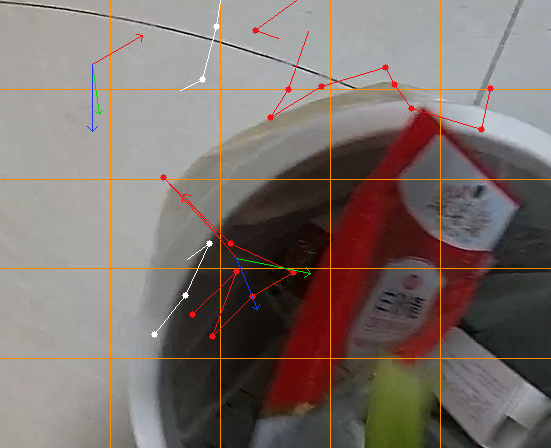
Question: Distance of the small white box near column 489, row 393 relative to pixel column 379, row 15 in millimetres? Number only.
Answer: 350

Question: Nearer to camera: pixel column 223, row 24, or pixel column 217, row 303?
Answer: pixel column 217, row 303

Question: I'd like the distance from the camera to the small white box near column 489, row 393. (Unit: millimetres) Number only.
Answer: 244

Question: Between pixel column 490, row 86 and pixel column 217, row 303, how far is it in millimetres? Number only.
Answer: 353

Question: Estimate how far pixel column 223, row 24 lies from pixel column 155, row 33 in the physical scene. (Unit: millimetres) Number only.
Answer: 65

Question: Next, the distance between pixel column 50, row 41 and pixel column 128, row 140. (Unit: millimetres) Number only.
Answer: 150

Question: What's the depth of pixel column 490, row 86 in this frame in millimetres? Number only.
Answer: 421

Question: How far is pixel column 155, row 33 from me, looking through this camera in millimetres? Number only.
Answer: 430

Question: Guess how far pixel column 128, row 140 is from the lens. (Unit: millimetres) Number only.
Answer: 435

